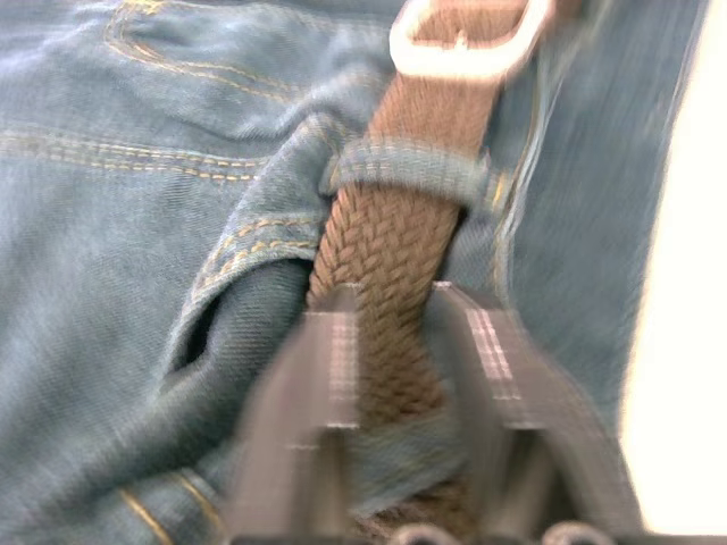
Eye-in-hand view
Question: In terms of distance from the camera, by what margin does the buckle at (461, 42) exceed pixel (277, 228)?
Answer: 0.024 m.

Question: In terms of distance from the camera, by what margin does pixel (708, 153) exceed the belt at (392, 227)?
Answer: 0.024 m.

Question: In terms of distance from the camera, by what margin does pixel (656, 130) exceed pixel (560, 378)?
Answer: 0.066 m.

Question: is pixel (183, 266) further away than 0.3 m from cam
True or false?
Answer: False.

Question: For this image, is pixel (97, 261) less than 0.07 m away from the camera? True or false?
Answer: False.

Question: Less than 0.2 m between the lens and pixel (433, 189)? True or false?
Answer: True.

